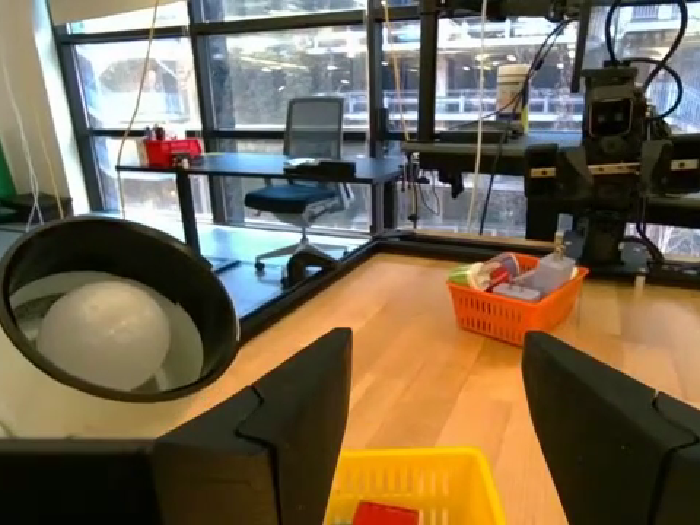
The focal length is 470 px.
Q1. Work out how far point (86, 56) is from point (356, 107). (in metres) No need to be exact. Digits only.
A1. 2.5

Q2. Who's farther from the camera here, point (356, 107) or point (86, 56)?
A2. point (86, 56)

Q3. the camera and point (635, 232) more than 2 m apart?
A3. no

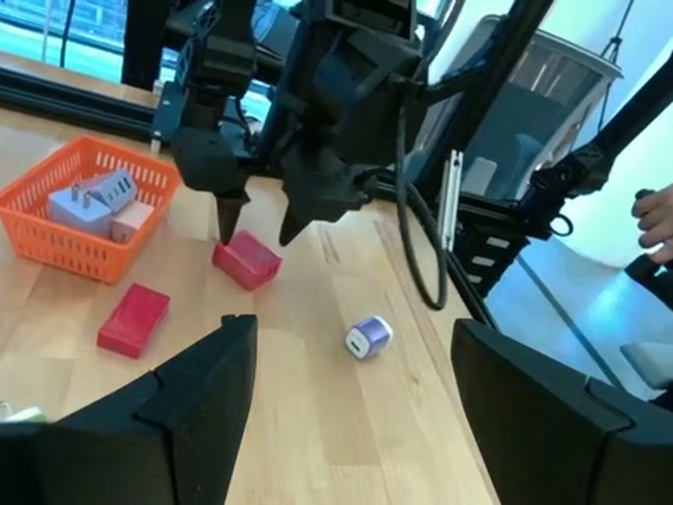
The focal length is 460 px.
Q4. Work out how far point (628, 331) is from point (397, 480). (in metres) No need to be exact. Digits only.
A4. 2.9

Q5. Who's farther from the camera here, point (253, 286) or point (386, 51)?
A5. point (253, 286)

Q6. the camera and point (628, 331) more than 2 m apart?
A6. yes

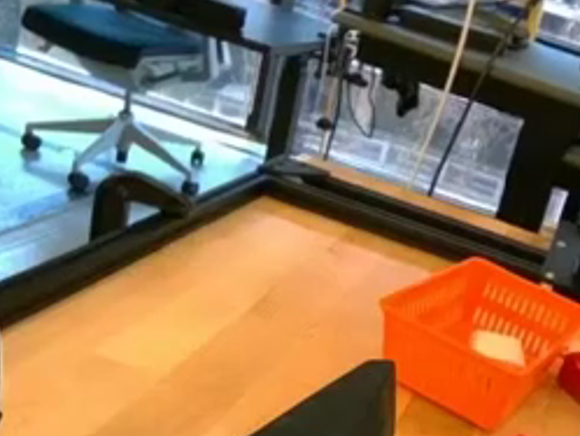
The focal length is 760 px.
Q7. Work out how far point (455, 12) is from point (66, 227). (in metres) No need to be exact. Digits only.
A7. 1.8

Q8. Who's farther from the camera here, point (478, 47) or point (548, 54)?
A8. point (548, 54)

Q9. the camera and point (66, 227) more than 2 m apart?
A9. yes

